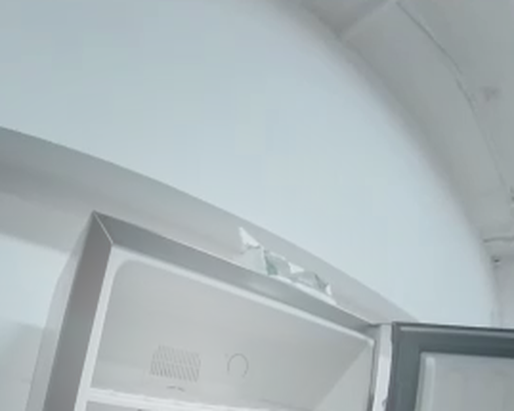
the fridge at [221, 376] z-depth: 43.4 cm
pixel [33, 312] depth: 41.5 cm
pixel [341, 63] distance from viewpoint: 166.8 cm
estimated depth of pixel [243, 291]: 26.0 cm
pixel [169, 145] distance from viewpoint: 61.4 cm
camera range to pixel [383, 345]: 38.5 cm
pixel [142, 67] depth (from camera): 66.5 cm
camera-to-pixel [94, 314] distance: 15.9 cm
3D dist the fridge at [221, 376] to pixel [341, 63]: 169.7 cm
